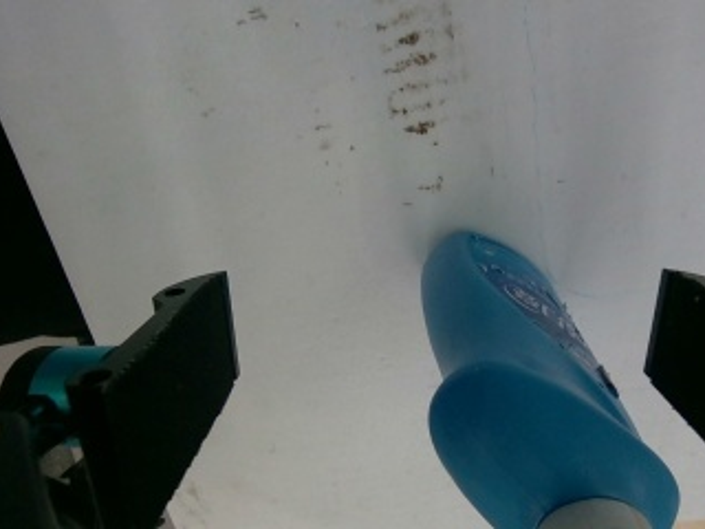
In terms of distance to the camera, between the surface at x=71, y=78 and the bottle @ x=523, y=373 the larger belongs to the surface at x=71, y=78.
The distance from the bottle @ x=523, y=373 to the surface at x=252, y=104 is twenty-one centimetres.
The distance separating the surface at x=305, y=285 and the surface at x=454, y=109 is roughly fourteen centimetres.
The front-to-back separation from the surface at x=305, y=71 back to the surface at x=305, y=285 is four centimetres.
